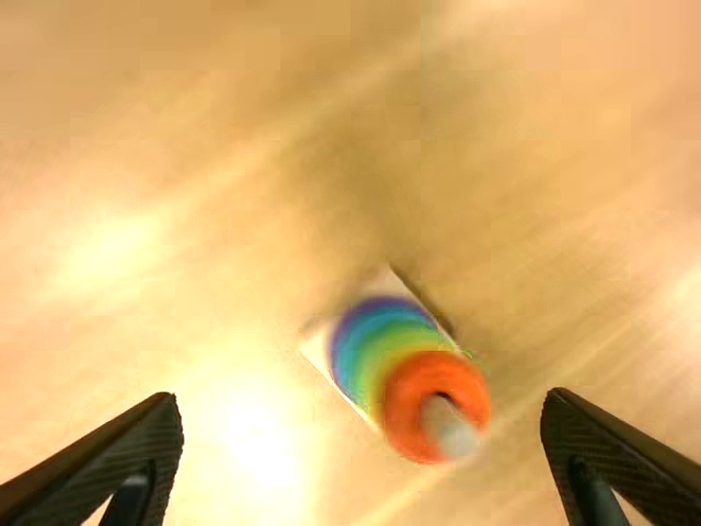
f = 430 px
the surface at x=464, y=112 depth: 33.0cm
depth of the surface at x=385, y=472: 32.0cm
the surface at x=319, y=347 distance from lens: 29.8cm
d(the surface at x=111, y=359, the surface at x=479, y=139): 31.9cm
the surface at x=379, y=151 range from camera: 32.4cm
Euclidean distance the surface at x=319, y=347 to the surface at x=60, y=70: 27.2cm
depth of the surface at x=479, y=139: 33.1cm
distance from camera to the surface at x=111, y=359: 30.5cm
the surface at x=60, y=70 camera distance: 30.5cm
